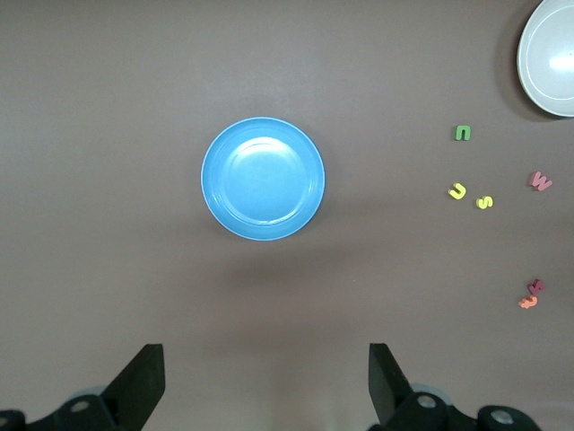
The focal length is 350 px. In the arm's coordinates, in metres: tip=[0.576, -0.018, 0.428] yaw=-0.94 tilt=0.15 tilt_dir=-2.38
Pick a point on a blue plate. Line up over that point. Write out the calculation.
Blue plate: pixel (262, 171)
Spot straight below the gripper: (278, 195)
Offset right in the image ≈ -0.024 m
Offset up in the image ≈ 0.041 m
Image right, in the arm's axes = (cos(yaw), sin(yaw)) = (cos(-0.94), sin(-0.94)) = (0.590, -0.808)
Image up, in the arm's axes = (-sin(yaw), cos(yaw)) = (0.808, 0.590)
Move = offset right * image right + offset up * image up = -0.024 * (0.590, -0.808) + 0.041 * (0.808, 0.590) = (0.019, 0.044) m
New position = tip + move = (0.576, -0.018) + (0.019, 0.044) = (0.595, 0.026) m
Length of the move = sqrt(0.019^2 + 0.044^2) = 0.048 m
Lined up before the move (within 0.02 m)? 0.048 >= 0.02, so no
